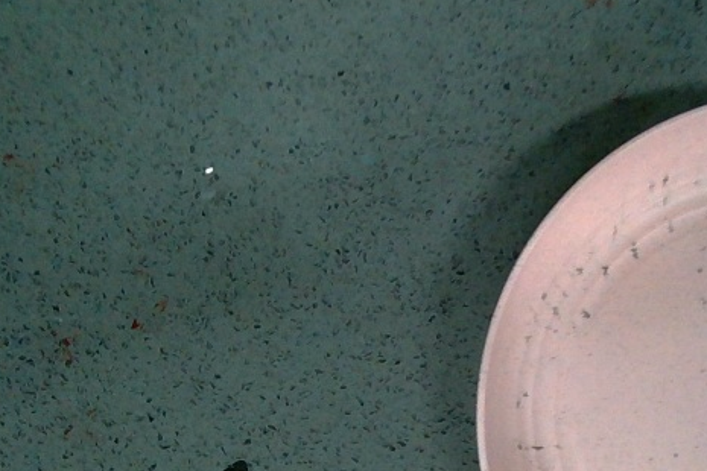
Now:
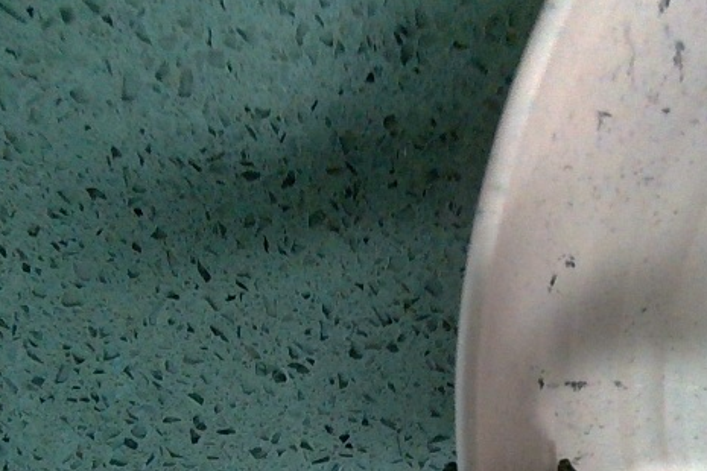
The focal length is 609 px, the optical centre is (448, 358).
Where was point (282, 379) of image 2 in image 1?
[394, 449]
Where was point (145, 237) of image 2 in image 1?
[337, 388]
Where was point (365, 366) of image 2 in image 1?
[432, 441]
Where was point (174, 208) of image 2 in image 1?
[350, 375]
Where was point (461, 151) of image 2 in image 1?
[470, 345]
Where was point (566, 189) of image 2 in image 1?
[512, 358]
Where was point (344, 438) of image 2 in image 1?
out of view
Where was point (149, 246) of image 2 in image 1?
[339, 391]
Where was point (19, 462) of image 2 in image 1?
out of view
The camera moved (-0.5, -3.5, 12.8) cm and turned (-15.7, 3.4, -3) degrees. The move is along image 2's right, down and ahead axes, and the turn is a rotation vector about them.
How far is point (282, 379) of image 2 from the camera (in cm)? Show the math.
Match in image 1: (394, 449)
Lens distortion: small
With the camera's turn undone = (394, 449) rotated by (15.7, -3.4, 3) degrees = (357, 277)
Shift in y = 277 − 379 = -102 px
Pixels from centre = 277 − 358 = -81 px
Depth = (focal length × move down − pixels from centre × move ahead) ÷ shift = (609 × (-3.5) − (-81) × 12.8) ÷ (-102) = (-2131.5 − (-1036.8)) ÷ (-102) = -1094.7 ÷ (-102) = 10.7 cm
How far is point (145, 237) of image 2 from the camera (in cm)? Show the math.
Match in image 1: (337, 388)
Lens distortion: small
With the camera's turn undone = (337, 388) rotated by (15.7, -3.4, 3) degrees = (299, 211)
Shift in x = 299 − 145 = 154 px
Pixels from centre = 299 − 448 = -149 px
Depth = (focal length × move right − pixels from centre × move ahead) ÷ shift = (609 × (-0.5) − (-149) × 12.8) ÷ 154 = (-304.5 − (-1907.2)) ÷ 154 = 1602.7 ÷ 154 = 10.4 cm
